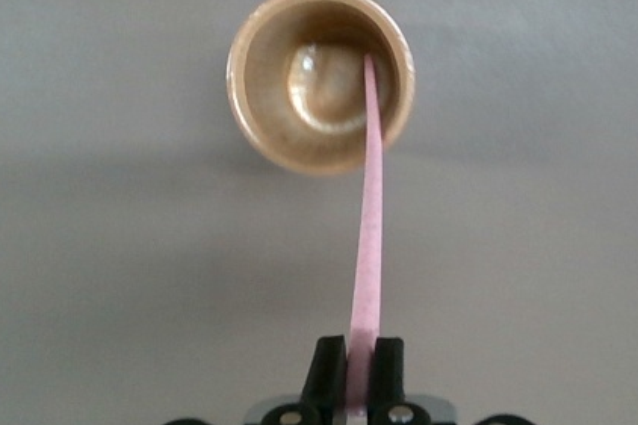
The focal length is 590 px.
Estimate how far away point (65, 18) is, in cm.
36.1
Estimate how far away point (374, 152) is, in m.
0.227
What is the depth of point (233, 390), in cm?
39.5
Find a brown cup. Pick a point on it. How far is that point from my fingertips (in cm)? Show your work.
Where the fingertips would meet: pixel (359, 369), depth ≈ 16.4 cm
Brown cup: pixel (295, 64), depth ≈ 32.4 cm
Ahead = object depth - fingertip depth = 32.4 - 16.4 = 16.0 cm
Right of the fingertips ≈ -4.6 cm
Down from the fingertips ≈ -11.1 cm
Distance = √(ahead² + right² + down²) = √(16.0² + (-4.6)² + (-11.1)²) = 20.0 cm
